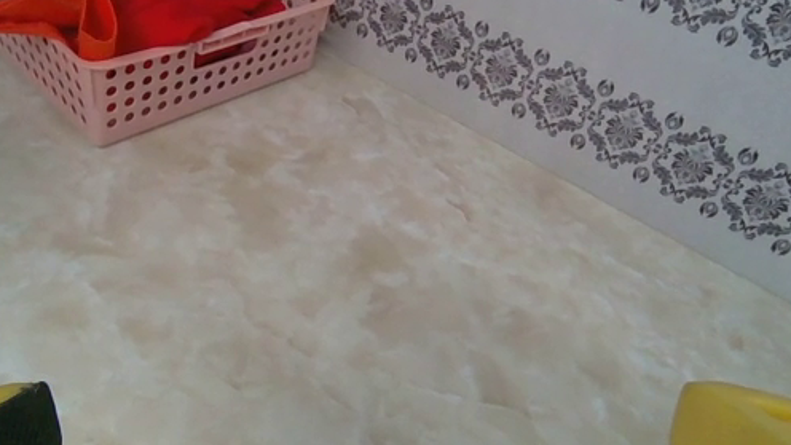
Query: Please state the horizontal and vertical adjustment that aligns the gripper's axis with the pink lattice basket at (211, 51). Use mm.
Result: left: 118 millimeters, then down: 54 millimeters
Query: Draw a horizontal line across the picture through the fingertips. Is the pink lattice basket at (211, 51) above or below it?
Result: above
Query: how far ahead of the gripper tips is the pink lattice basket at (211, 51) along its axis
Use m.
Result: 0.423 meters
